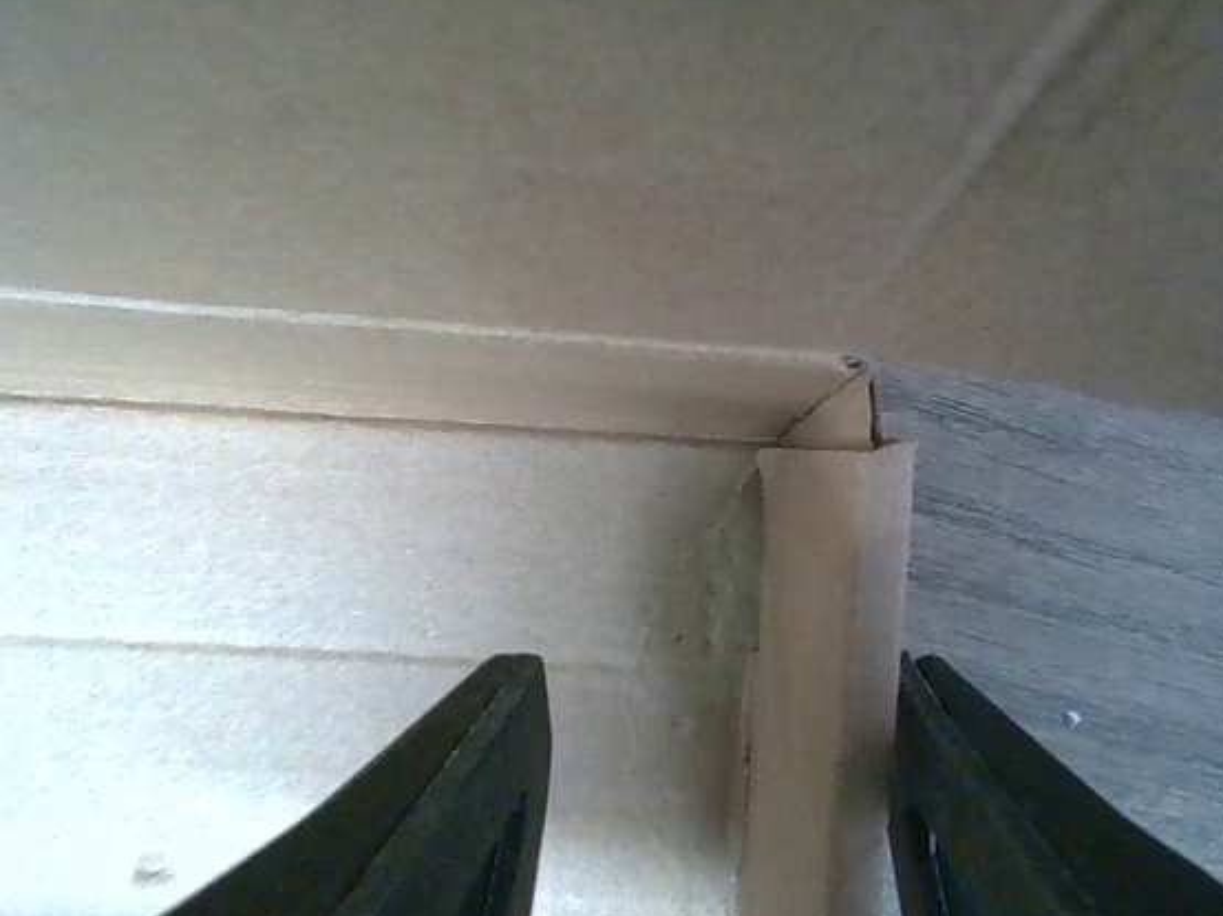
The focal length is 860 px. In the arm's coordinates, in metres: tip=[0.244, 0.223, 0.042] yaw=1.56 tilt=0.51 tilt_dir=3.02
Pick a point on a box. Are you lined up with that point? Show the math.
Box: pixel (268, 552)
Going straight down, the gripper lands at: (704, 653)
Gap right in the picture ≈ -0.062 m
Gap up in the picture ≈ 0.013 m
Picture right, in the arm's axes = (cos(yaw), sin(yaw)) = (cos(1.56), sin(1.56)) = (0.011, 1.000)
Picture up, in the arm's axes = (-sin(yaw), cos(yaw)) = (-1.000, 0.011)
Move = gap right × picture right + gap up × picture up = -0.062 × (0.011, 1.000) + 0.013 × (-1.000, 0.011) = (-0.014, -0.062) m
Goal = tip + move = (0.244, 0.223) + (-0.014, -0.062) = (0.230, 0.161) m
Length of the move = √((-0.014)² + (-0.062)²) = 0.064 m
Lined up (within 0.02 m)? 0.064 ≥ 0.02, so no
